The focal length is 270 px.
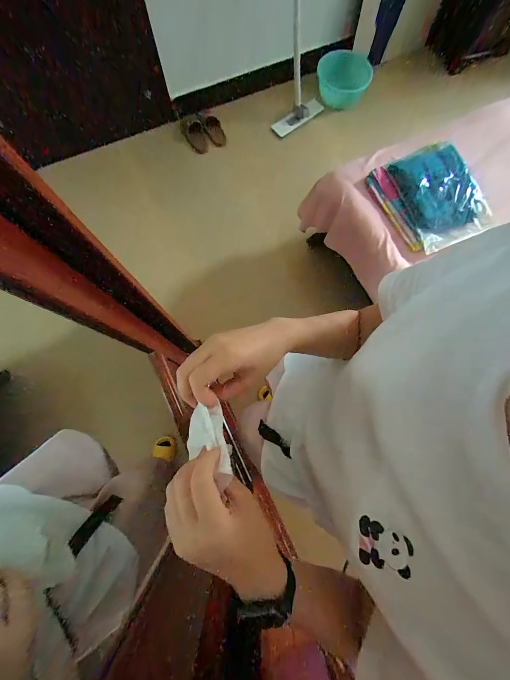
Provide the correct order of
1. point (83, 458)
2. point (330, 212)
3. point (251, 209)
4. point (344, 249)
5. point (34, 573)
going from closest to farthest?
point (34, 573) < point (83, 458) < point (344, 249) < point (330, 212) < point (251, 209)

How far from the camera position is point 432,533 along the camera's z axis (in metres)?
0.20

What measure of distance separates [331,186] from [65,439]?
1.20m

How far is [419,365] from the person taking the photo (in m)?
0.26

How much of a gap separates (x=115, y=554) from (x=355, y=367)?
51.9 centimetres

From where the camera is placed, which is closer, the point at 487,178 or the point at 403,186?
the point at 403,186

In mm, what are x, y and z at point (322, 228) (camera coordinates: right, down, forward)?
(321, -529, 1301)

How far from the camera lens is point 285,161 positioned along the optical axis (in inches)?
45.72

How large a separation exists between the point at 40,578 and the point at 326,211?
4.479 feet

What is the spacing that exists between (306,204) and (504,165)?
0.74 metres

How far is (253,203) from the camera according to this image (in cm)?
134.9

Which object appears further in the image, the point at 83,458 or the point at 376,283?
the point at 376,283

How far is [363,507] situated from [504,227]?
0.888ft

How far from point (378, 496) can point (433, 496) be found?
48 millimetres

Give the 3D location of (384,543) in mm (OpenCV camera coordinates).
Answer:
(107, 168, 227)

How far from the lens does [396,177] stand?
3.055ft

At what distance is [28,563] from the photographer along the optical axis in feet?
1.36

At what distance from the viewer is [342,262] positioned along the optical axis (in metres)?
1.11

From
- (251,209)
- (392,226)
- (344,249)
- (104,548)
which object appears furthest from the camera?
(251,209)

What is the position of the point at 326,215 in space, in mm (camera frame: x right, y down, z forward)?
(316, -553, 1217)

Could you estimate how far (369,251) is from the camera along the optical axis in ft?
3.40

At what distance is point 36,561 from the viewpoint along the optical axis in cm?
42.1

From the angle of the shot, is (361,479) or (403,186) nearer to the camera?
(361,479)
